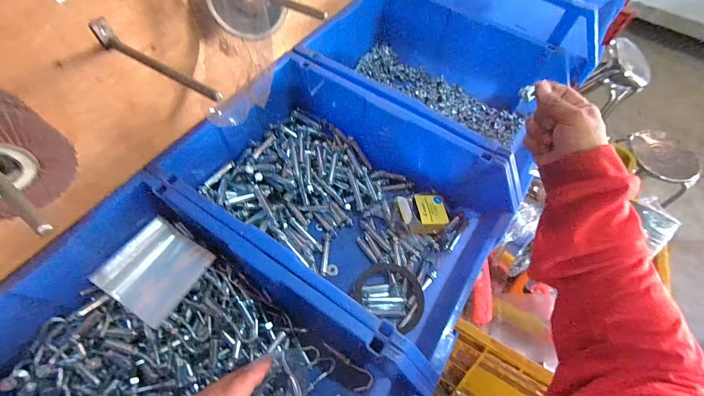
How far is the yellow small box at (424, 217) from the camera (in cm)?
53.2
